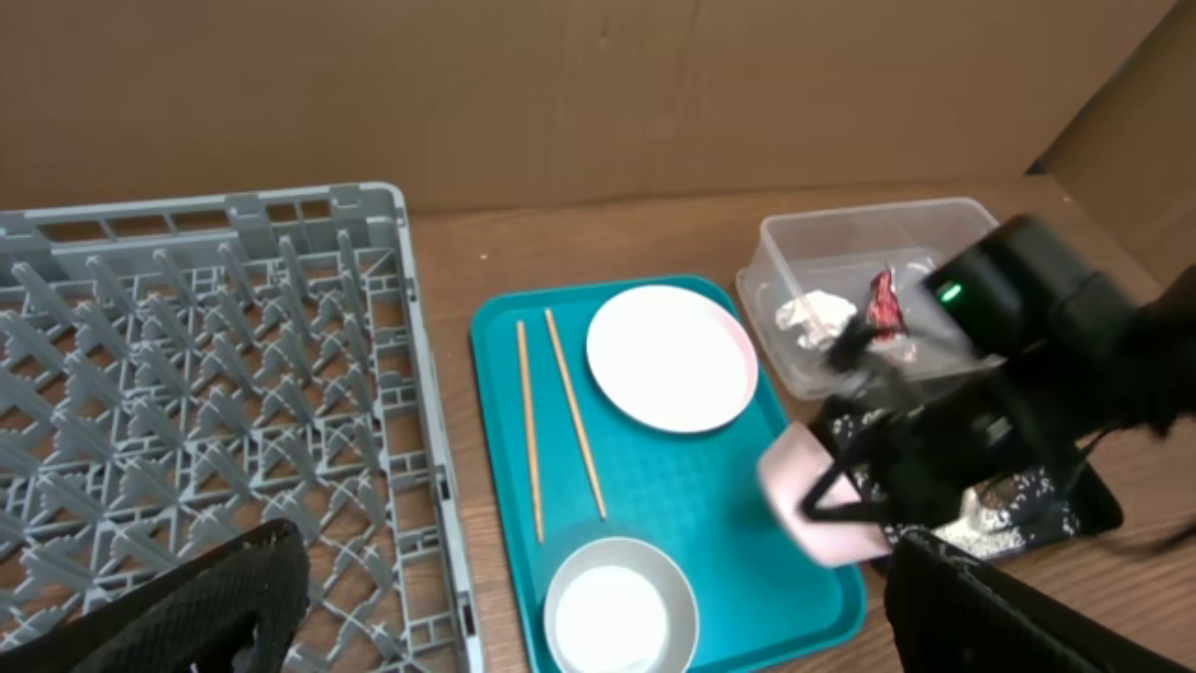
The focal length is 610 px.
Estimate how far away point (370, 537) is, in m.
0.506
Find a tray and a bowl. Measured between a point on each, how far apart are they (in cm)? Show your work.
Tray: at (778, 604), depth ≈ 53.1 cm
Bowl: at (621, 606), depth ≈ 50.5 cm
Offset across the image ≈ 13.9 cm
Depth offset = 53.1 - 50.5 = 2.6 cm
Distance = √(offset across the image² + depth offset²) = √(13.9² + 2.6²) = 14.1 cm
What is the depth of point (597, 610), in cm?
50.2
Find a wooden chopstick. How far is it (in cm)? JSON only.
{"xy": [583, 440], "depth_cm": 59.4}
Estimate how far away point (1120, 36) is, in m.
0.788
